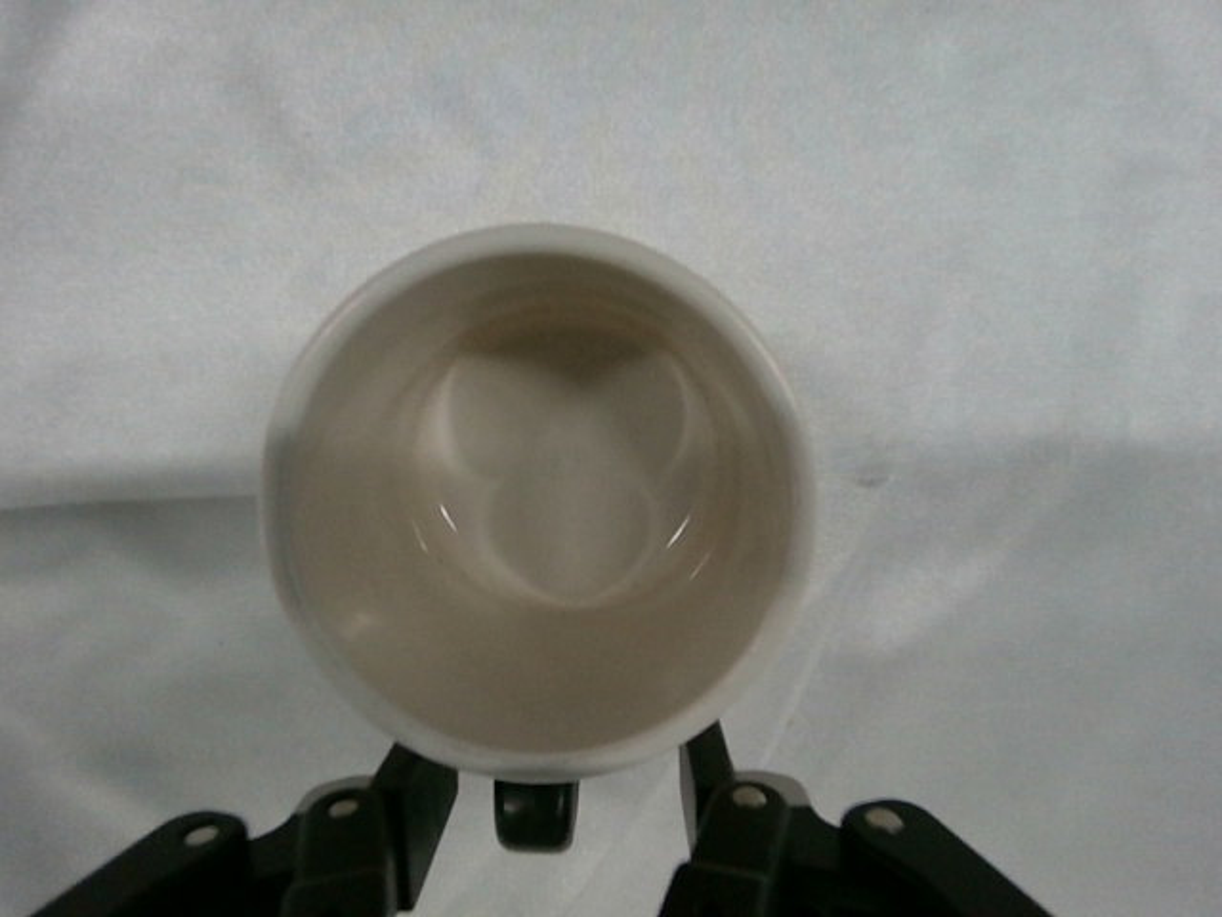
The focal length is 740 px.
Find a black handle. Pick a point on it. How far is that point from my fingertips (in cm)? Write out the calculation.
Where the fingertips would meet: at (566, 730), depth ≈ 16.4 cm
Black handle: at (535, 816), depth ≈ 14.4 cm
Forward = object depth − fingertip depth = 14.4 − 16.4 = -2.0 cm
Right of the fingertips ≈ -0.5 cm
Down from the fingertips ≈ 1.0 cm
Straight-line distance = √(forward² + right² + down²) = √((-2.0)² + (-0.5)² + 1.0²) = 2.3 cm
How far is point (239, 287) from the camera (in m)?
0.208
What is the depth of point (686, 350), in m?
0.187
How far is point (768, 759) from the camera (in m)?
0.222
